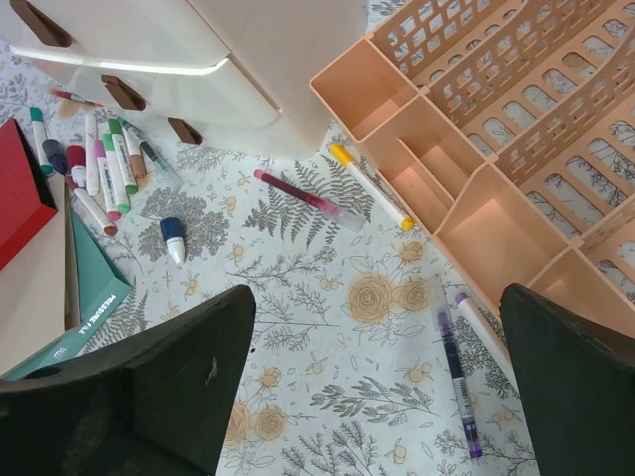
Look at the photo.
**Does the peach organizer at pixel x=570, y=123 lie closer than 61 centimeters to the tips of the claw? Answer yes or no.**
yes

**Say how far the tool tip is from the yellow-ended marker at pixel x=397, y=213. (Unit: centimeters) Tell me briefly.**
About 25.0 centimeters.

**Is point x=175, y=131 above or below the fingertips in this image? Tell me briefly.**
Point x=175, y=131 appears above the fingertips in the image.

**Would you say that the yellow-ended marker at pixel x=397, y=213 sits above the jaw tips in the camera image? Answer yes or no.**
Yes.

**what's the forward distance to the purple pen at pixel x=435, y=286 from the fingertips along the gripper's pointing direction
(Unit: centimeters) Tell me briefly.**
Approximately 12.9 centimeters.

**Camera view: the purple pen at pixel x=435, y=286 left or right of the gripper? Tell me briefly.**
right

